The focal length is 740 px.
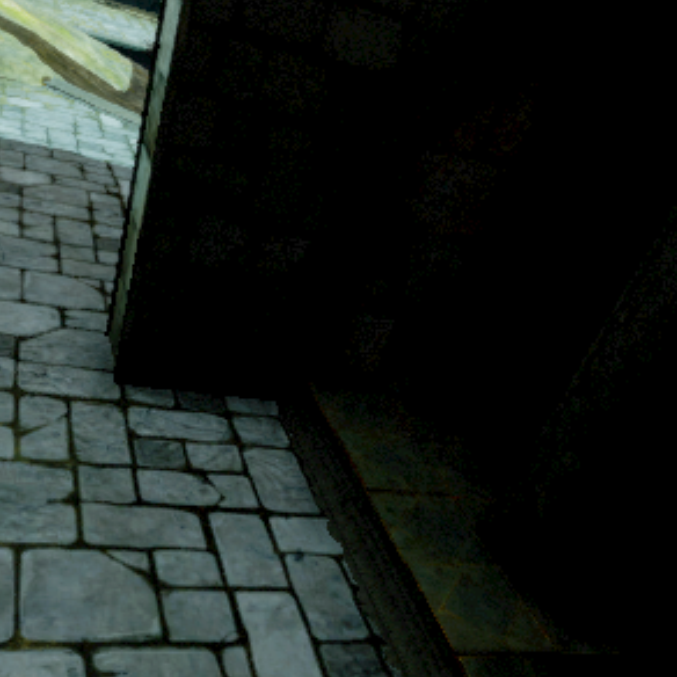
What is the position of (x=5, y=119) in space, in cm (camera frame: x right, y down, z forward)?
(-573, -365, 1285)

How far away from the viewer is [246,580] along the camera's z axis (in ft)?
15.8

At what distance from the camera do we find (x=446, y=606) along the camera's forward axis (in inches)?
188

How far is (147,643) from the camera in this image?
159 inches

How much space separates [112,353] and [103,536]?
8.43ft

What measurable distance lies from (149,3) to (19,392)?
31.7 meters

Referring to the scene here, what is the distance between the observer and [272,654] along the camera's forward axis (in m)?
4.29

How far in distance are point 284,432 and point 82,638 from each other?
10.0ft

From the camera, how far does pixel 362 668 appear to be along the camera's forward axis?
445cm

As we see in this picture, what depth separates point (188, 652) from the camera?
4084 mm

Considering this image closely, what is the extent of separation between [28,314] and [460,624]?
197 inches

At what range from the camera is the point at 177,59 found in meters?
5.48

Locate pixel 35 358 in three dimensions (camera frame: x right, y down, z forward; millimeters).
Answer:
(-2731, 186, 6437)

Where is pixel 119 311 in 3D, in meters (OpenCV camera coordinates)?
(-2.04, -0.22, 6.78)

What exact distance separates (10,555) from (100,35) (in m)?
22.7

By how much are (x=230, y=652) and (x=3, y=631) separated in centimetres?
134

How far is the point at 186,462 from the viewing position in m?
5.78

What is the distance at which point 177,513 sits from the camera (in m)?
5.18
